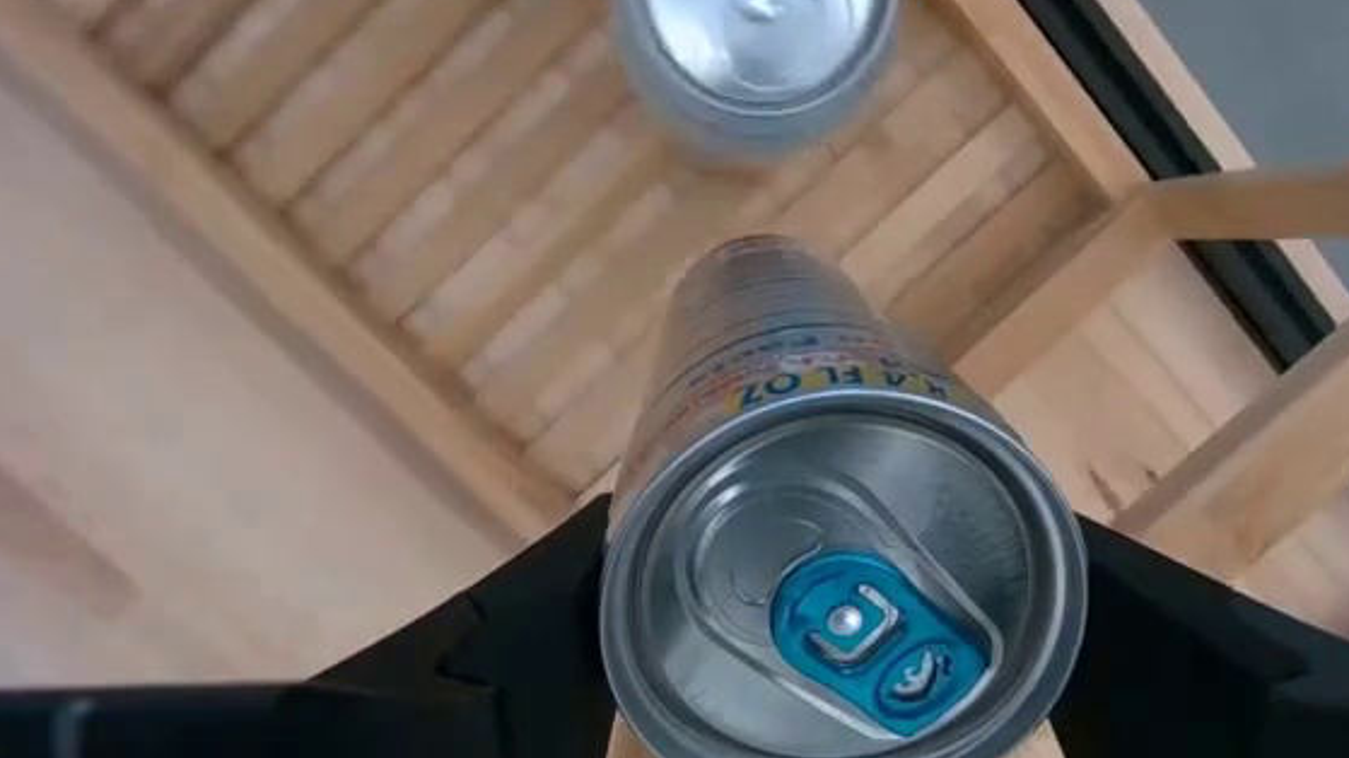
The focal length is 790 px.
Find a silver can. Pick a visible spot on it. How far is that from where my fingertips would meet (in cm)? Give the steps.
Where the fingertips would meet: pixel (831, 524), depth ~ 10.9 cm
Silver can: pixel (754, 30), depth ~ 15.8 cm
Ahead = object depth - fingertip depth = 15.8 - 10.9 = 4.9 cm
Right of the fingertips ~ -1.1 cm
Down from the fingertips ~ -9.1 cm
Straight-line distance = sqrt(ahead**2 + right**2 + down**2) = sqrt(4.9**2 + (-1.1)**2 + (-9.1)**2) = 10.4 cm
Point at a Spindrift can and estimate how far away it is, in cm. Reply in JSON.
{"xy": [845, 578], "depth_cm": 7.9}
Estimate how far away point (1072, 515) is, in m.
0.081
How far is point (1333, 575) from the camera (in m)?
0.333
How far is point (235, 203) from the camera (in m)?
0.262
